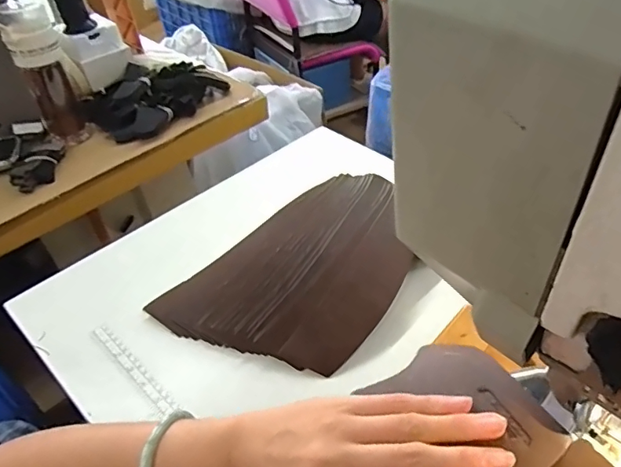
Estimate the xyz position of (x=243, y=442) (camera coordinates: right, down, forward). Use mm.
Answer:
(-40, 126, 294)

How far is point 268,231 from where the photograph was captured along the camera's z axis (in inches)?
23.11

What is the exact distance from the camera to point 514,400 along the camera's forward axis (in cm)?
26.4

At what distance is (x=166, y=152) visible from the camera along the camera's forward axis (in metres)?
0.78

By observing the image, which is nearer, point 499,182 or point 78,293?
point 499,182

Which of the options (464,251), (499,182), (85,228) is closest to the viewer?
(499,182)

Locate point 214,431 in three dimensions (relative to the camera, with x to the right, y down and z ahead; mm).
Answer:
(-59, 124, 306)

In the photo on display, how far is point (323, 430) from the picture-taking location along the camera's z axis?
0.863 feet

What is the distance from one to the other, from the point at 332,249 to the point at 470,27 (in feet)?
1.36

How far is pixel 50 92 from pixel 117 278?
0.35 metres

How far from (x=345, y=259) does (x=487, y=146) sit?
383 mm

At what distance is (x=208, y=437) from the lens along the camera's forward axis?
305mm

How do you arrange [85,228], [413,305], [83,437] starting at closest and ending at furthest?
[83,437] < [413,305] < [85,228]

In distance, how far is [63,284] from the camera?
0.59 meters

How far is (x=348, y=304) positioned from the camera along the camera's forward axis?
0.50 metres

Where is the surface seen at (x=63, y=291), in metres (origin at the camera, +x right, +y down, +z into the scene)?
(-0.290, 0.069, 0.587)

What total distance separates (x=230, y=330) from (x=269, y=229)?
0.14 metres

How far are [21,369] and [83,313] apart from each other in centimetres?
49.0

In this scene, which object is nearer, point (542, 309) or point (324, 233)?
point (542, 309)

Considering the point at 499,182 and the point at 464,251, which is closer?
the point at 499,182

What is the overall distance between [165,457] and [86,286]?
13.37 inches

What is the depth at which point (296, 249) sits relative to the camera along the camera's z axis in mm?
539

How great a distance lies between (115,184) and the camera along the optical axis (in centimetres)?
75.1
